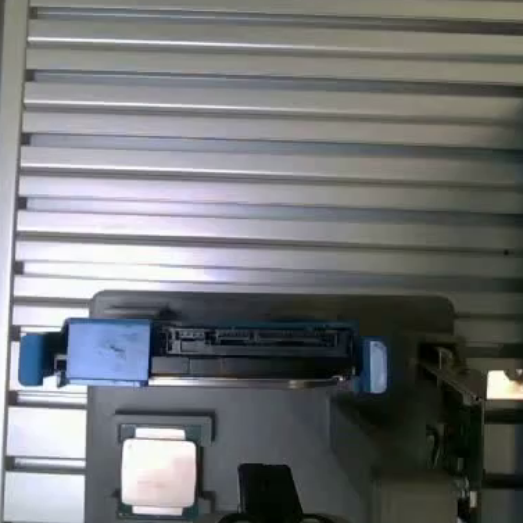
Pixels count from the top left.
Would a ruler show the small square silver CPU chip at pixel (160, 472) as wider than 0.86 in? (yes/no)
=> yes
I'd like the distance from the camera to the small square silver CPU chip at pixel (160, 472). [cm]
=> 30.4
